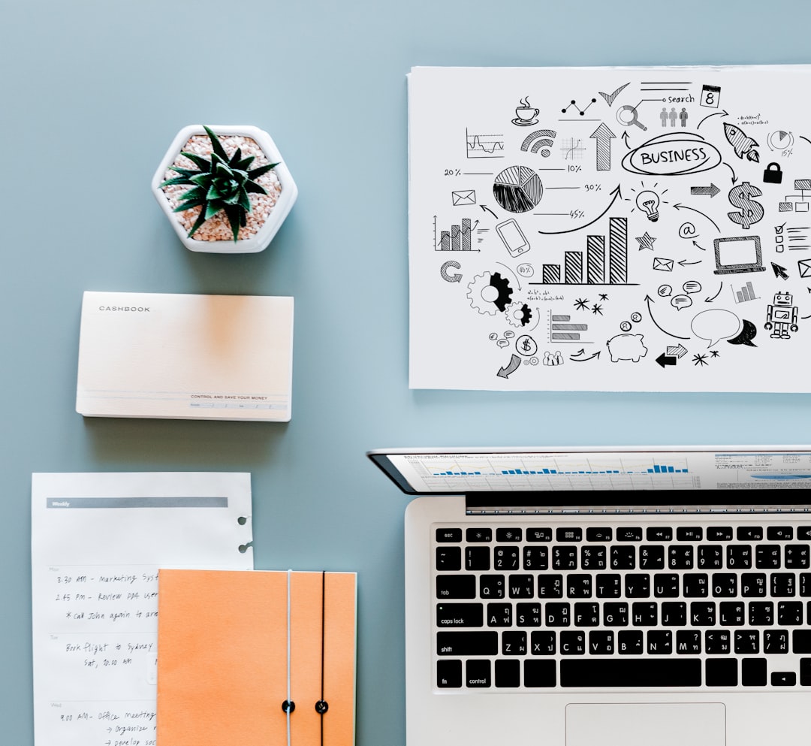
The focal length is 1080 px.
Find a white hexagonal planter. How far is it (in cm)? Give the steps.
Position in the image: (218, 223)
Endpoints: (163, 157), (283, 220)
Span in pixels = sqrt((283 - 163)**2 + (220 - 157)**2) = 136 px
Real span ~ 9.1 cm
Distance from the camera = focal length * real span / span in pixels = 1080 * 9.1 / 136 = 72.3 cm
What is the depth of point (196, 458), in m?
0.76
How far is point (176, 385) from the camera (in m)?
0.75
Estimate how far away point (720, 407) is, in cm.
75.1
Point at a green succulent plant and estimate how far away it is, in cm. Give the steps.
Position in the image: (219, 184)
Endpoints: (161, 188), (278, 164)
Span in pixels = sqrt((278 - 161)**2 + (188 - 164)**2) = 119 px
Real span ~ 7.8 cm
Distance from the camera = focal length * real span / span in pixels = 1080 * 7.8 / 119 = 70.8 cm
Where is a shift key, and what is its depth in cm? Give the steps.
Position in the image: (467, 643)
Endpoints: (436, 644), (498, 642)
Span in pixels = sqrt((498 - 436)**2 + (644 - 642)**2) = 62 px
Real span ~ 4.0 cm
Distance from the camera = focal length * real span / span in pixels = 1080 * 4.0 / 62 = 69.7 cm
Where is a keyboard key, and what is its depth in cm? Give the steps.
Position in the image: (630, 673)
Endpoints: (560, 673), (700, 673)
Span in pixels = 700 - 560 = 140 px
Real span ~ 9.1 cm
Distance from the camera = focal length * real span / span in pixels = 1080 * 9.1 / 140 = 70.2 cm
